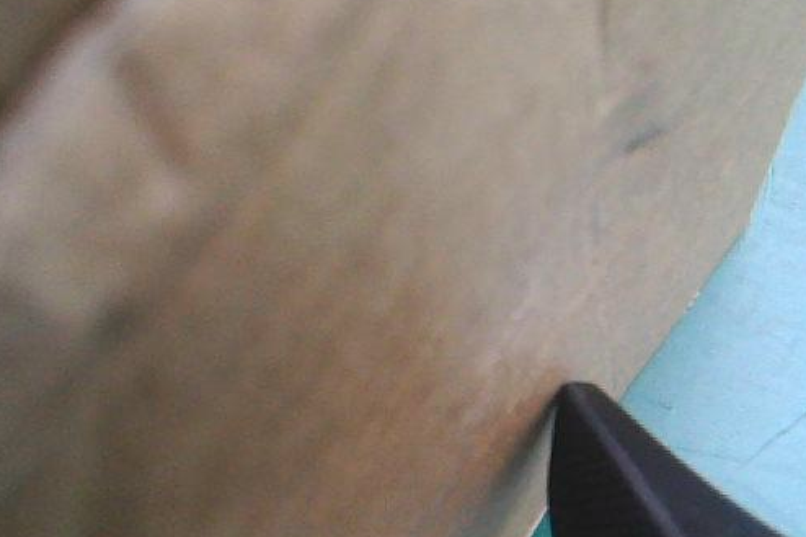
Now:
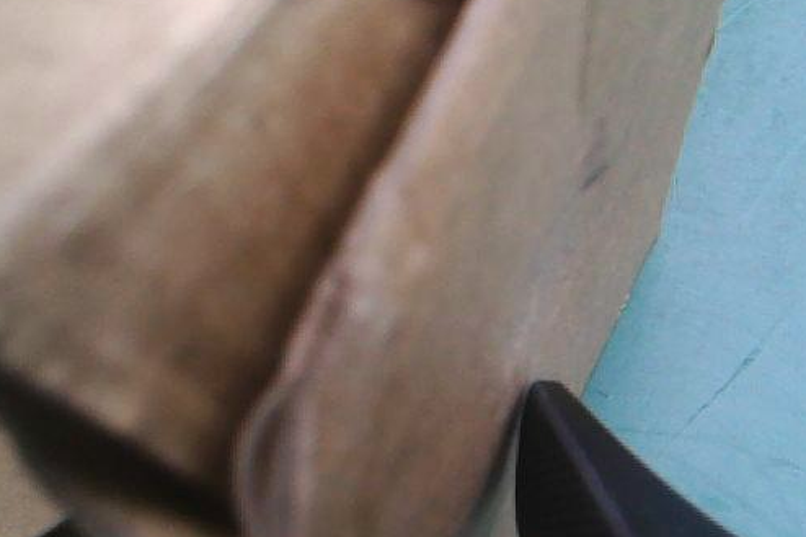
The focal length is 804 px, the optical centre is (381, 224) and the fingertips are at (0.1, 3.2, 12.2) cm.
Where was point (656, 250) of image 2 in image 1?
[741, 247]
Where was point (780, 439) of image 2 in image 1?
out of view
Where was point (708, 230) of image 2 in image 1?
out of view
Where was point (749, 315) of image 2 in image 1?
out of view
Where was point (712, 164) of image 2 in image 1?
out of view
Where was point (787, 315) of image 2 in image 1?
out of view
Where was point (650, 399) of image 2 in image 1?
[718, 416]
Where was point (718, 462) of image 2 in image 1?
[794, 497]
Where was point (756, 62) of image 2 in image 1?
out of view
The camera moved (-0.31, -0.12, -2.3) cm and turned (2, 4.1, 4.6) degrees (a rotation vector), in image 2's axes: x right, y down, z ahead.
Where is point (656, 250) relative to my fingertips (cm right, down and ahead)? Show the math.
Match in image 1: (741, 247)
Lens distortion: small
With the camera's turn undone = (741, 247) rotated by (-2, -4.1, -4.6) degrees = (676, 248)
Parallax in x = 676 - 656 = 20 px
Pixels from centre = 676 - 381 = 295 px
Depth = (focal length * move right - pixels from centre * move ahead) / parallax = (804 * (-0.31) - 295 * (-2.3)) / 20 = (-249.24 - (-678.5)) / 20 = 429.26 / 20 = 21.5 cm
Right of the camera = (x - centre x) * depth / focal length = (656 - 381) * 21.5 / 804 = 7.4 cm
Down from the camera = (y - centre y) * depth / focal length = (250 - 224) * 21.5 / 804 = 0.7 cm
From the fingertips = (right, down, depth) - fingertips = (7.4, 0.7, 21.5) - (0.1, 3.2, 12.2) = (7.3, -2.5, 9.3) cm
Would closing now pinch that exact spot? no
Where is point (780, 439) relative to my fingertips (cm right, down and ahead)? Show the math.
Match in image 1: out of view, so can't triangulate
Depth ~ 20.0 cm
Right of the camera = (x - centre x) * depth / focal length = (780 - 381) * 20.0 / 804 = 9.9 cm
Down from the camera = (y - centre y) * depth / focal length = (439 - 224) * 20.0 / 804 = 5.3 cm
From the fingertips = (right, down, depth) - fingertips = (9.9, 5.3, 20.0) - (0.1, 3.2, 12.2) = (9.8, 2.1, 7.8) cm
Would closing now pinch that exact spot? no
